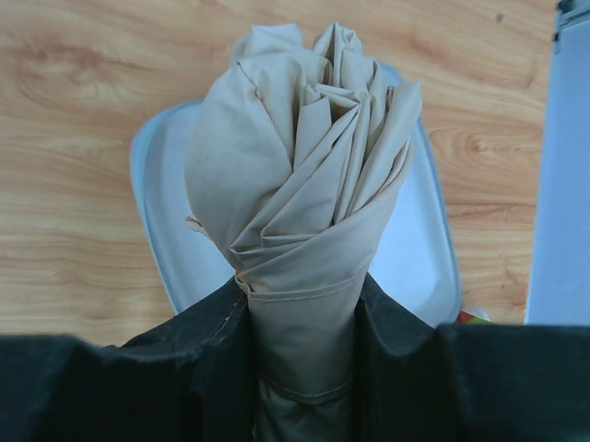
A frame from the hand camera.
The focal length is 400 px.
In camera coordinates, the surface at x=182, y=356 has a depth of 0.06 m.
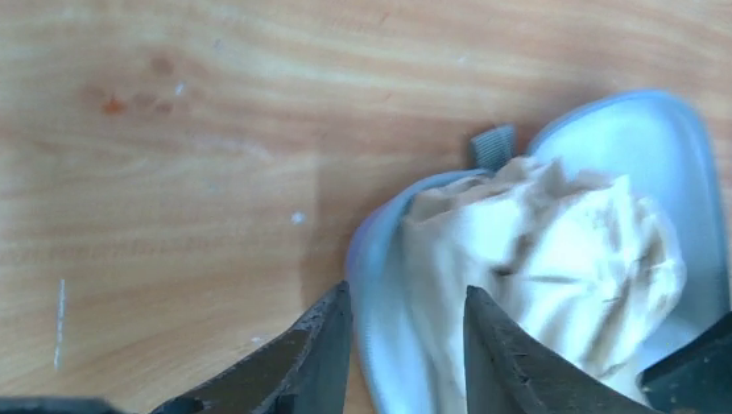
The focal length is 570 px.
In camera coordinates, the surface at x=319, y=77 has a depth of 0.19 m.
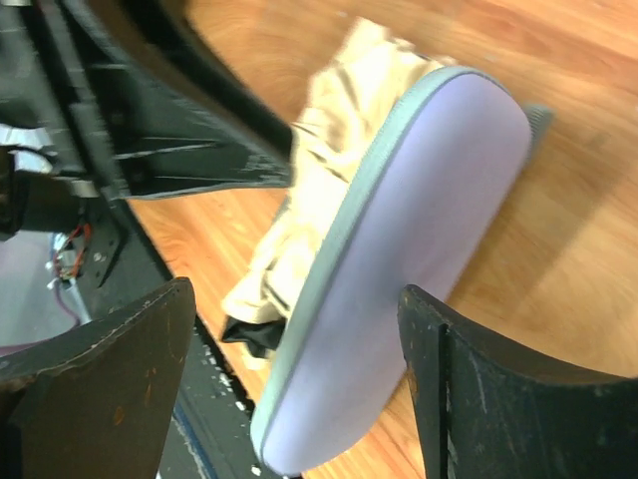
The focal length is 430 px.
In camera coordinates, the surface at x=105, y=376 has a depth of 0.09 m.
